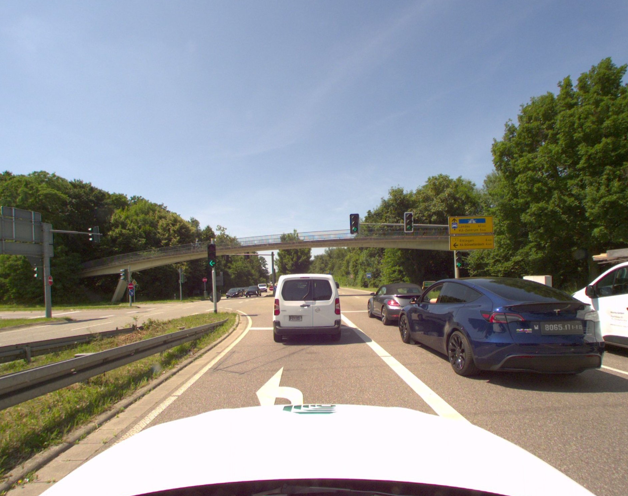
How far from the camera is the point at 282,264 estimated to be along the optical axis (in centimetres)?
4867

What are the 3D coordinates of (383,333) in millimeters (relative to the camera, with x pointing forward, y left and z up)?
(9415, -2046, -2509)

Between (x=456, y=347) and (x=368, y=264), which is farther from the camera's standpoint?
(x=368, y=264)

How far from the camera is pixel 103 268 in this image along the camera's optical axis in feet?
152

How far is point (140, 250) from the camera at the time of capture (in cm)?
5299

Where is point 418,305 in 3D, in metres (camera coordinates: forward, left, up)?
(7.43, -2.39, -1.32)

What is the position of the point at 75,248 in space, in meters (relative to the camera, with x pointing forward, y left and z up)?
(49.69, 37.20, -0.15)

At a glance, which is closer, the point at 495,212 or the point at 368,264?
the point at 495,212

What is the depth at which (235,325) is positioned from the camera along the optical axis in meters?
11.6

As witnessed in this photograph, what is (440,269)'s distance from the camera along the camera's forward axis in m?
44.9

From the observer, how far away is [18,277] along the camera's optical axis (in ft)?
135

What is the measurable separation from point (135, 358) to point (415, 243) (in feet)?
108

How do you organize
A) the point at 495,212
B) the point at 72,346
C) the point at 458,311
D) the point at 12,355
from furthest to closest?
the point at 495,212
the point at 72,346
the point at 12,355
the point at 458,311

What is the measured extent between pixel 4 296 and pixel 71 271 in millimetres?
7921

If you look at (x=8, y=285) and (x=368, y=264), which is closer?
(x=8, y=285)

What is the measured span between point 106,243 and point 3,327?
39138 mm

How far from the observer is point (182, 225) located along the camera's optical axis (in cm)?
6000

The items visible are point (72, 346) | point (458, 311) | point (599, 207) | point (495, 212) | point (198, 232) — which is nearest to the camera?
point (458, 311)

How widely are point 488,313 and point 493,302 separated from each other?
19cm

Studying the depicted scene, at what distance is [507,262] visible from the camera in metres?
28.7

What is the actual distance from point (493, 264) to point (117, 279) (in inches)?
2029

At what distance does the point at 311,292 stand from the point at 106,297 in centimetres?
5016

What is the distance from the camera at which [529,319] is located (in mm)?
4493
